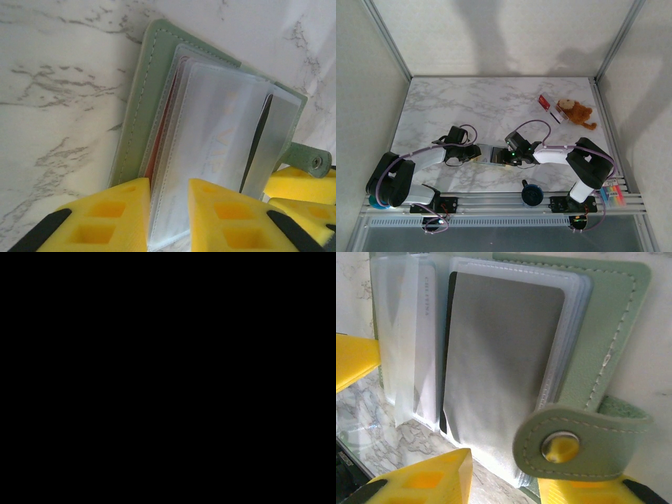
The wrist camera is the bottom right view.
Check if the card holder at [609, 330] is closer to camera than point [383, 451].
[A] No
[B] Yes
B
Check if point [347, 485] is closer to camera than point [557, 338].
[A] Yes
[B] No
B
Check if point [583, 388] is closer to camera than point [493, 464].
[A] Yes
[B] No
A
Check if point [339, 374] is closer to camera than point [655, 417].
[A] Yes
[B] No
B
